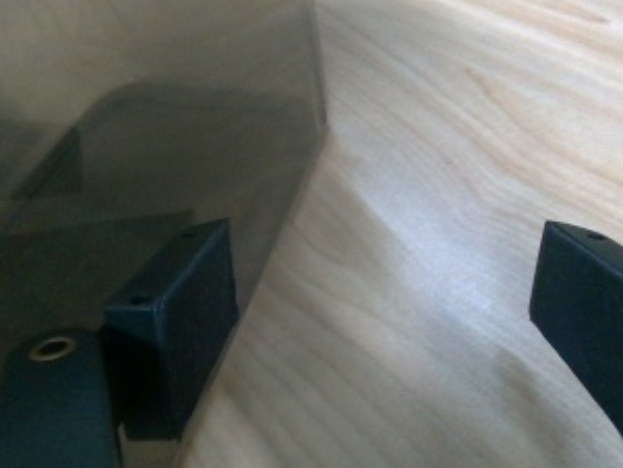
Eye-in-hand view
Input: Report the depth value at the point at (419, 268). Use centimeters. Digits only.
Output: 14.0
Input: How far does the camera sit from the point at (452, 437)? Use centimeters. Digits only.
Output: 11.2
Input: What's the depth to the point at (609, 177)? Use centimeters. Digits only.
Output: 14.1
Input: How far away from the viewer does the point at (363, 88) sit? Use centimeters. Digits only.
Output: 18.9
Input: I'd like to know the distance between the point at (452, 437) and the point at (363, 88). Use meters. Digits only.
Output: 0.138
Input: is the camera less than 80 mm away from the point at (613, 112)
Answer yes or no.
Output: No
